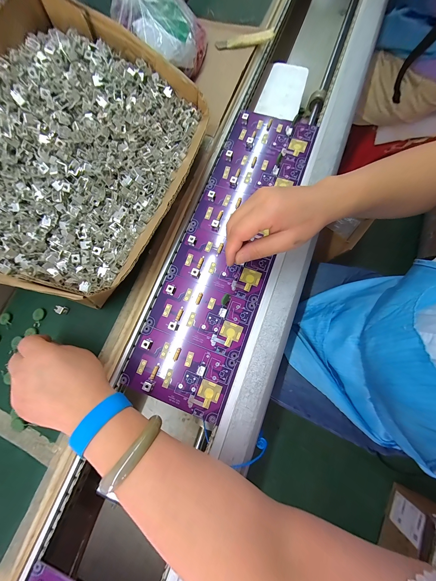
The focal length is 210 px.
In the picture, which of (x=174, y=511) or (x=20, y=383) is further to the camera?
(x=20, y=383)

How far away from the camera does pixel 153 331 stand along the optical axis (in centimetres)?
30.3

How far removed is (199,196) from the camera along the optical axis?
0.35 metres

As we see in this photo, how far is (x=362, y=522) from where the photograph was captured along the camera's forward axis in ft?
3.09

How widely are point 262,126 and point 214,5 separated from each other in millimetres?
453

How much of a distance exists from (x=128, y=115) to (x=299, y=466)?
151.3 cm

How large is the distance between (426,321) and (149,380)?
0.33m

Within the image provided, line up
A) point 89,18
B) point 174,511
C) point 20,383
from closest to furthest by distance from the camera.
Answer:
point 174,511 < point 20,383 < point 89,18

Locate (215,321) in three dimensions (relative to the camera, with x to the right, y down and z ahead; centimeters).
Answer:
(-0.3, 4.4, 30.1)

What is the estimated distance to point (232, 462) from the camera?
0.25m

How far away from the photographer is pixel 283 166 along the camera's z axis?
35.8cm

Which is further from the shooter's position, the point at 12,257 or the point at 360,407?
the point at 360,407

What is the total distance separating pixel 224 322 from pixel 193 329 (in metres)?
0.05

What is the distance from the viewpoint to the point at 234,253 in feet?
0.77

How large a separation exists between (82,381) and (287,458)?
1318 millimetres

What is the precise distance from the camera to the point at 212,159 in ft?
1.21

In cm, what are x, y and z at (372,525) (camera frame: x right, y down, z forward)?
(67.9, 103.7, 93.1)

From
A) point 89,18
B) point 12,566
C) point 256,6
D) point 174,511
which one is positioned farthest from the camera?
point 256,6

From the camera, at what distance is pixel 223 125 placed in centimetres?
37.3

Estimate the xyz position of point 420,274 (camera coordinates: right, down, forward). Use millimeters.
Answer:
(249, -20, 261)

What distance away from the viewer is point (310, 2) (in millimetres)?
728

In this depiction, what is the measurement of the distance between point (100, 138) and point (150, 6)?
23.4 cm

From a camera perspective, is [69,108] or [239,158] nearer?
[69,108]
